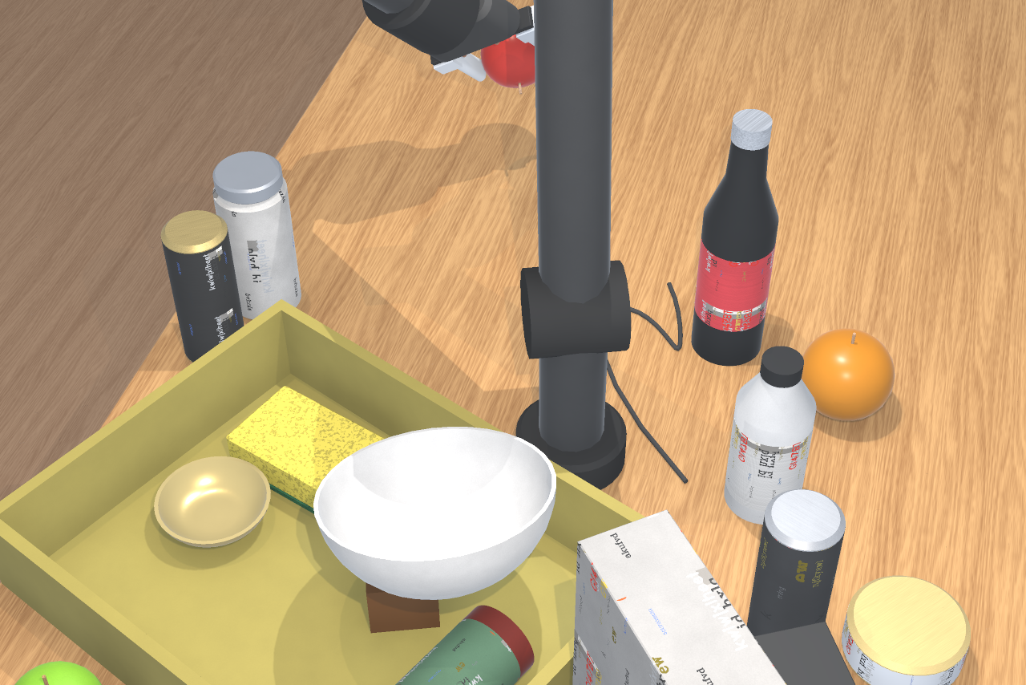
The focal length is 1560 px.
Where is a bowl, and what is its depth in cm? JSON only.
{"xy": [437, 510], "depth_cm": 113.2}
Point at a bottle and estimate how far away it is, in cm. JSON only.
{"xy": [769, 435], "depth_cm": 112.6}
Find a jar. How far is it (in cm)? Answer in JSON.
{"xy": [258, 229], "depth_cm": 128.8}
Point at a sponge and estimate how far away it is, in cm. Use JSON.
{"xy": [296, 443], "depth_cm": 120.5}
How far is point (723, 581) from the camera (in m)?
1.153
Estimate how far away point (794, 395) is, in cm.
111.9
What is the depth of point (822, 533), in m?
1.014
